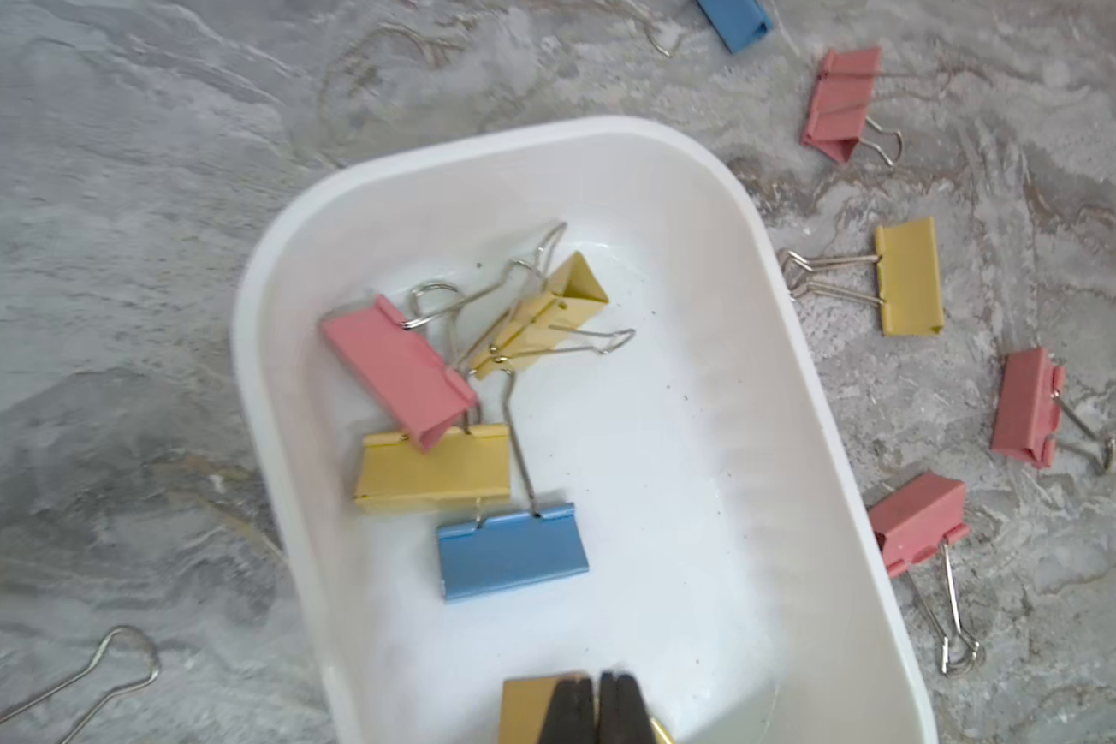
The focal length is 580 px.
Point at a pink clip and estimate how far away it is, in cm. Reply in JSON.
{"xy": [418, 389], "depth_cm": 18.8}
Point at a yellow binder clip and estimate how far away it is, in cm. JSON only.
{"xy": [909, 253], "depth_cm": 26.6}
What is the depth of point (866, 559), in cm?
17.7
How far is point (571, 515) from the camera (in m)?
0.210
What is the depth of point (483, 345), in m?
0.207
